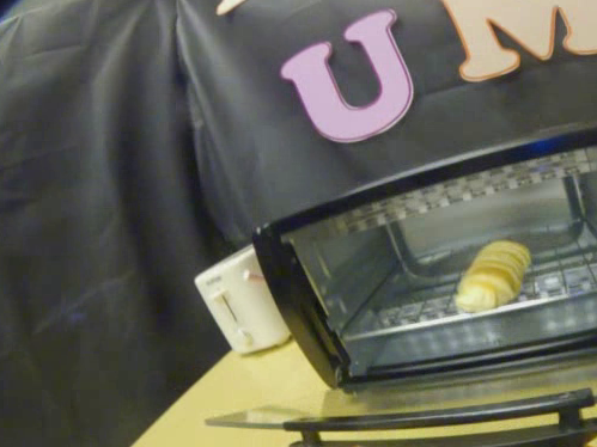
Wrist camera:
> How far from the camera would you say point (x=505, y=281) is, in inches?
10.0 inches
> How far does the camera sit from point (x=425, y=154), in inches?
29.3 inches
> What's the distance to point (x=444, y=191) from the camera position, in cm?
24.5 centimetres
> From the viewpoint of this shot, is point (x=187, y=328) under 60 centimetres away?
No
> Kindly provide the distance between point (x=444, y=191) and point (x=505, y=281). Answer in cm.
9.3 centimetres
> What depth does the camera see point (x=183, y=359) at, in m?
0.880 metres
